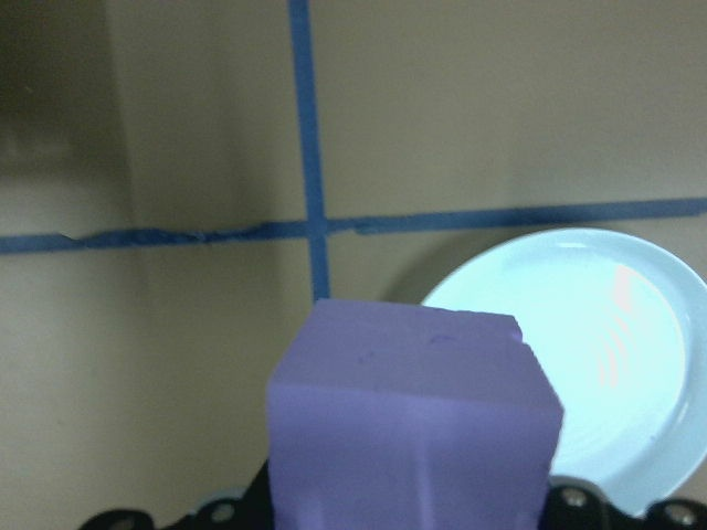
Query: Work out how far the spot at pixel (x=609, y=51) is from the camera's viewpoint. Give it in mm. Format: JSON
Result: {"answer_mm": 239}
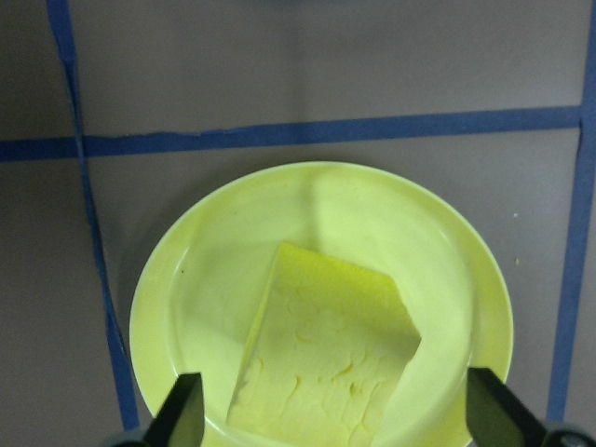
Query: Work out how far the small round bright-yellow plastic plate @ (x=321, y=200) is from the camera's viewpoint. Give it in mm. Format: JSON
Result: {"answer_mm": 206}
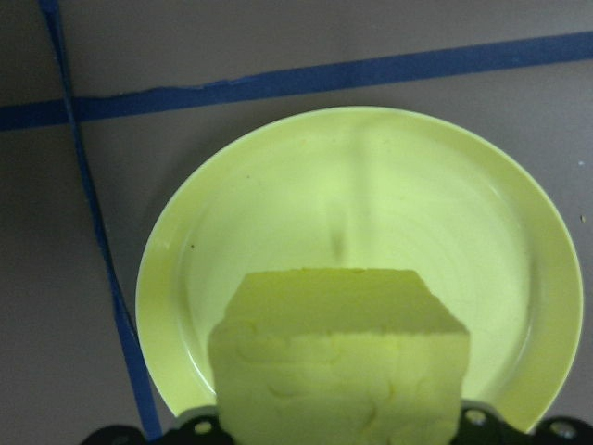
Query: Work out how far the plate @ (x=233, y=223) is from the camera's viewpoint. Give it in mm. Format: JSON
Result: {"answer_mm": 190}
